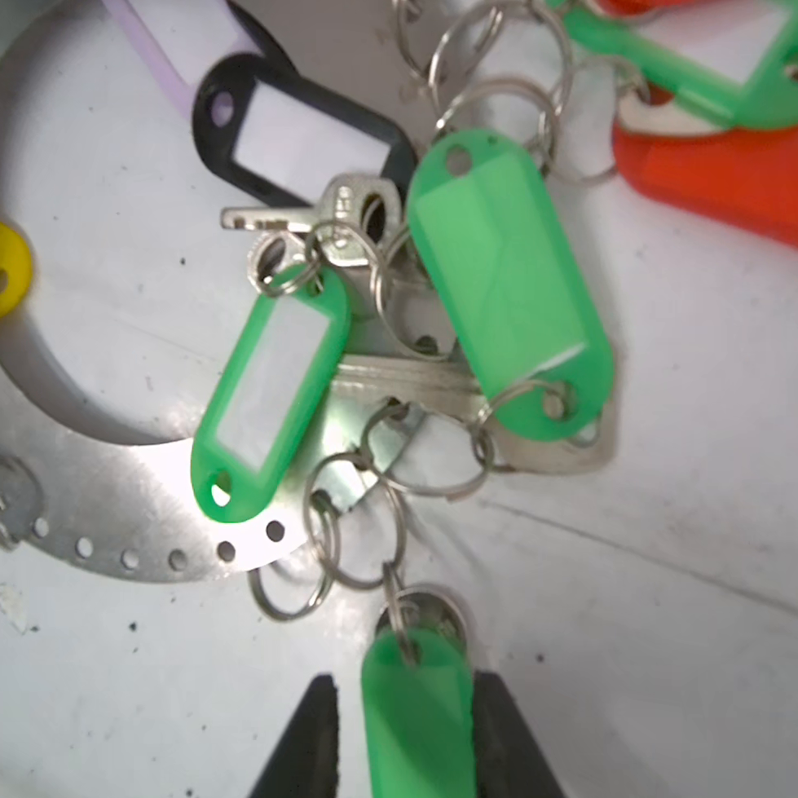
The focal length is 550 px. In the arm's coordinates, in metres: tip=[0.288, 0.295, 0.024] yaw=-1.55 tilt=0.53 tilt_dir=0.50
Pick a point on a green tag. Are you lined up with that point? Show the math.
Green tag: pixel (418, 772)
Going straight down, the gripper lands at: (394, 709)
Gap right in the image ≈ 0.005 m
Gap up in the image ≈ -0.005 m
Image right, in the arm's axes = (cos(yaw), sin(yaw)) = (cos(-1.55), sin(-1.55)) = (0.021, -1.000)
Image up, in the arm's axes = (-sin(yaw), cos(yaw)) = (1.000, 0.021)
Move = gap right × image right + gap up × image up = 0.005 × (0.021, -1.000) + (-0.005) × (1.000, 0.021) = (-0.005, -0.005) m
New position = tip + move = (0.288, 0.295) + (-0.005, -0.005) = (0.283, 0.290) m
Distance to move = √((-0.005)² + (-0.005)²) = 0.007 m
Lined up (within 0.02 m)? 0.007 < 0.02, so yes
